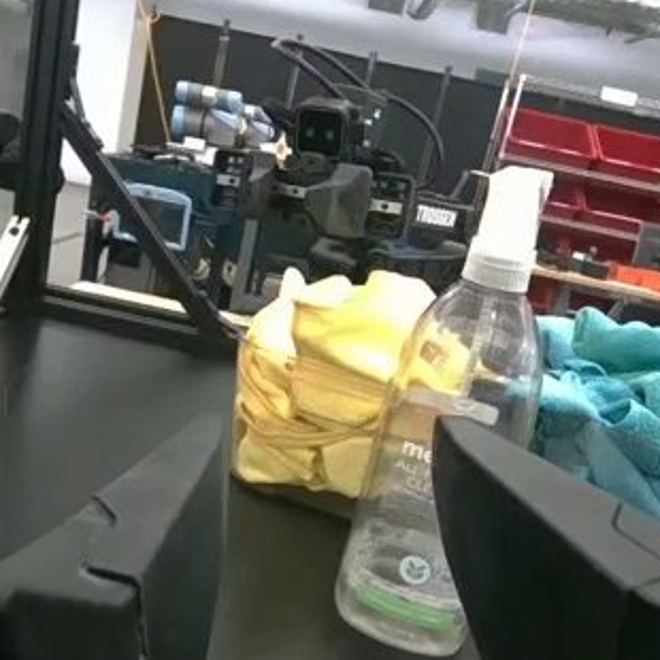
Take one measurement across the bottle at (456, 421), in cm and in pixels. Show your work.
Actual span ≈ 25.5 cm
Endpoints: (383, 642), (540, 171)
Span in the image = √((540 - 383)² + (642 - 171)²) = 496 px
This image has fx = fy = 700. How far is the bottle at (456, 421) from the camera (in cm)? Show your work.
Depth = focal length × actual span / span in the image = 700 × 25.5 / 496 = 36.0 cm
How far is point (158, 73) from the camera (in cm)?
375.2
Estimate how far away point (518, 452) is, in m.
0.092
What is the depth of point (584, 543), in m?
0.068
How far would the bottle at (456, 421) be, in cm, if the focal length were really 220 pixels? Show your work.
Depth = focal length × actual span / span in the image = 220 × 25.5 / 496 = 11.3 cm
